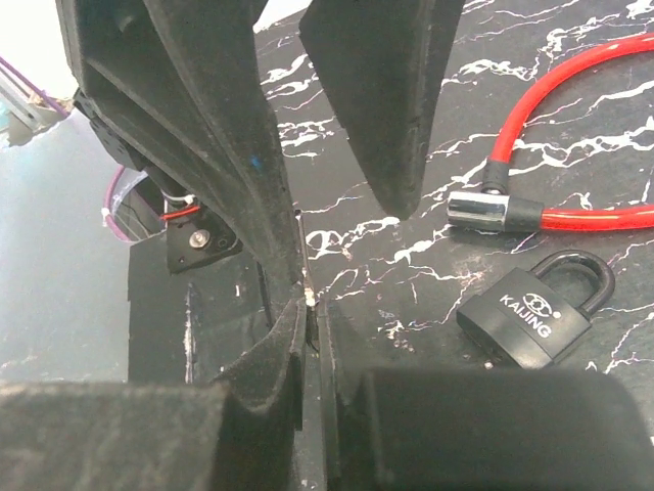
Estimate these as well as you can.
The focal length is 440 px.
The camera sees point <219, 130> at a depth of 9cm.
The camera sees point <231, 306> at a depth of 35cm.
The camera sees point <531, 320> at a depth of 24cm.
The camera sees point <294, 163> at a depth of 42cm.
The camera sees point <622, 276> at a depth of 27cm.
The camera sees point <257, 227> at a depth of 12cm.
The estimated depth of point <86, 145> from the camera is 56cm.
